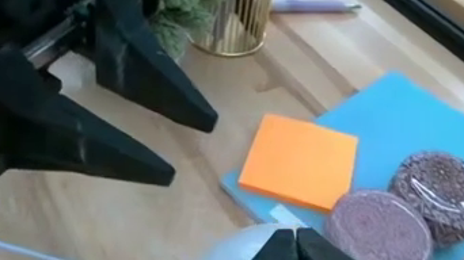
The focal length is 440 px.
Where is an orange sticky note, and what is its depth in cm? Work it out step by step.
Position in the image: (297, 172)
Edge pixels: (251, 148), (352, 178)
Size in pixels = √((352 - 251)² + (178 - 148)²) = 105 px
Actual size ≈ 7.7 cm
Depth = focal length · actual size / size in pixels = 440 · 7.7 / 105 = 32.3 cm
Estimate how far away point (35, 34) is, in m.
0.19
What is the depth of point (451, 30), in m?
0.46
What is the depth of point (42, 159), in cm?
18.5
